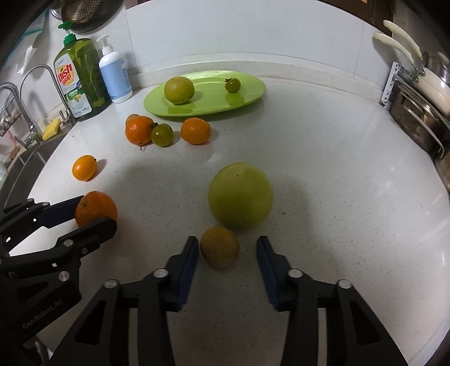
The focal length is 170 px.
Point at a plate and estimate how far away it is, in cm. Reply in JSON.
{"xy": [253, 90], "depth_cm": 26.3}
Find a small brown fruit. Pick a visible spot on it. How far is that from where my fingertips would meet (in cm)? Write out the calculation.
Where the fingertips would meet: pixel (228, 241), depth ≈ 12.9 cm
Small brown fruit: pixel (219, 247), depth ≈ 10.9 cm
Forward = object depth - fingertip depth = 10.9 - 12.9 = -2.0 cm
Right of the fingertips ≈ -0.6 cm
Down from the fingertips ≈ -0.2 cm
Distance = √(forward² + right² + down²) = √((-2.0)² + (-0.6)² + (-0.2)²) = 2.1 cm
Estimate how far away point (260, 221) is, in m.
0.12
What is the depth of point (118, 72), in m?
0.26
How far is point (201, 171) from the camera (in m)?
0.18
